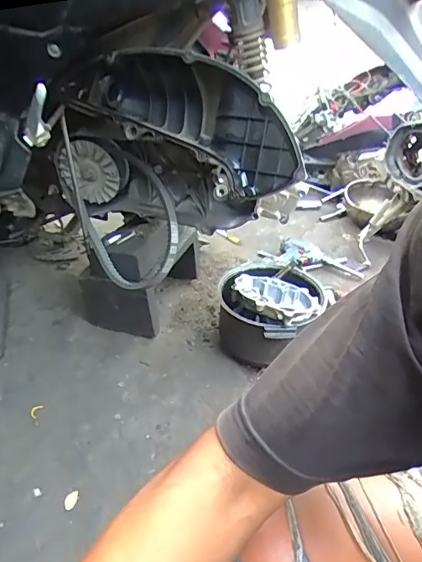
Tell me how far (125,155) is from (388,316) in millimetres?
736

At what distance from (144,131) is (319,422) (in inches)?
24.62

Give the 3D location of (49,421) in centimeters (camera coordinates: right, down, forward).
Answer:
(-30.5, 26.6, 89.5)

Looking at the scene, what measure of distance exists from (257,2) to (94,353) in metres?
0.743

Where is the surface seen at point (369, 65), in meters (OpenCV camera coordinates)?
(0.582, -0.793, 1.740)

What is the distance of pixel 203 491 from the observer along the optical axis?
0.942 feet

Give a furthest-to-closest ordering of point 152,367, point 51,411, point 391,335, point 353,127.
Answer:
point 353,127, point 152,367, point 51,411, point 391,335

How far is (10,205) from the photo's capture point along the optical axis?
1073mm

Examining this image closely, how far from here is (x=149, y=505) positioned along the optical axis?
28.7 cm

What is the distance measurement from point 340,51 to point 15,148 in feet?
3.929

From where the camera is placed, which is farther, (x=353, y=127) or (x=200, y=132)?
(x=353, y=127)

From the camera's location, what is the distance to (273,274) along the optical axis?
106.4 cm

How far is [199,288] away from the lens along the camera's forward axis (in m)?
1.259

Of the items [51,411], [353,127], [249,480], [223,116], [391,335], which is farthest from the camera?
[353,127]

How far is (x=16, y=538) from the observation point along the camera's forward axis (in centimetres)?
70.4

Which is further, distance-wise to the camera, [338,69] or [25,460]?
[338,69]

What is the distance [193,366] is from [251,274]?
240 mm

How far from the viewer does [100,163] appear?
94.8 centimetres

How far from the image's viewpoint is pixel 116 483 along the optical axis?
0.792m

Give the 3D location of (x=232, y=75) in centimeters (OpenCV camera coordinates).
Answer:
(3.4, -32.3, 74.8)

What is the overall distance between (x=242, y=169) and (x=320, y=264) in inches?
26.01

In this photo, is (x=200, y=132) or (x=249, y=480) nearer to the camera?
(x=249, y=480)

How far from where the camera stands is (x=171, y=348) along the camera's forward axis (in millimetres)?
1061
